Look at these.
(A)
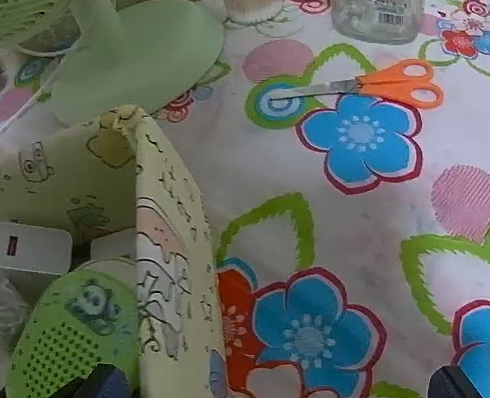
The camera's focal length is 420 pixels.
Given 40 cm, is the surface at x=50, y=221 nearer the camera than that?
yes

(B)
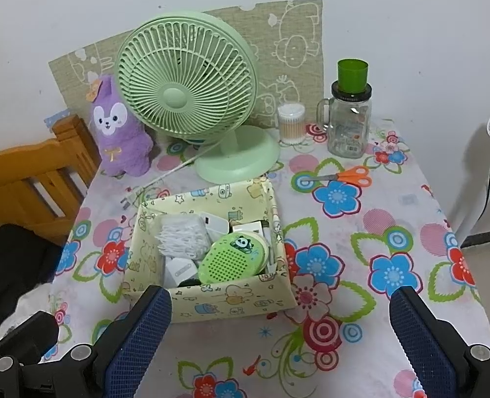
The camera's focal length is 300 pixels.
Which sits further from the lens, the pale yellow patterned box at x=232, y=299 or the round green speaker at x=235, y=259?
the round green speaker

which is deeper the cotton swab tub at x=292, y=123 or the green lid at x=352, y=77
the cotton swab tub

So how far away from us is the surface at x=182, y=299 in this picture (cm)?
32.4 cm

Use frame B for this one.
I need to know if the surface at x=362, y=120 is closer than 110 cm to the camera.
yes

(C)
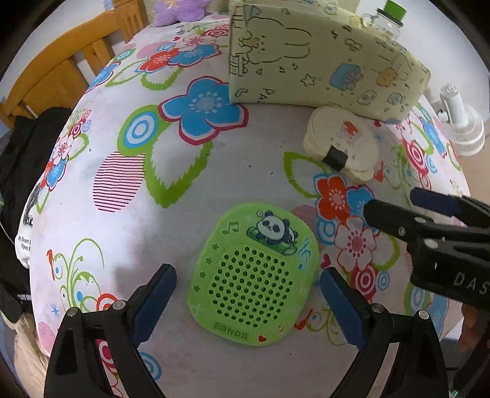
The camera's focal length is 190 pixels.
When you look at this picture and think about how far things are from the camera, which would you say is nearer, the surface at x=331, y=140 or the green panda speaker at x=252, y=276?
the green panda speaker at x=252, y=276

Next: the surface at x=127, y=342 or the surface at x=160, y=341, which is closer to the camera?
the surface at x=127, y=342

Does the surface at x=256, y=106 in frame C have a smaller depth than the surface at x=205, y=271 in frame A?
yes

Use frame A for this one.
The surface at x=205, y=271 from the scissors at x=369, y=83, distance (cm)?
18.8 cm

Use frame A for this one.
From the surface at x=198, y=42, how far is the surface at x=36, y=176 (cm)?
20.4 cm

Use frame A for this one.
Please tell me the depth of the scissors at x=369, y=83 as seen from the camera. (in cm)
29.2 cm

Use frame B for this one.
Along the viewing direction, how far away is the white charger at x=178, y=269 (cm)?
41.0 cm

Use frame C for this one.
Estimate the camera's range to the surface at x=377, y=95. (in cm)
12.3 cm

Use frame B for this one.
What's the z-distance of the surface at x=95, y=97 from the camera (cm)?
55.8 cm

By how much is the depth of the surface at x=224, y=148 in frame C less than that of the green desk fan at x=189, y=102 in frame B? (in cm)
25.8 cm

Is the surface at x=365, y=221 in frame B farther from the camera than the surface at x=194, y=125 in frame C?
yes

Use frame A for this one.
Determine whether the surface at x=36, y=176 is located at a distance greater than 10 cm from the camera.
yes

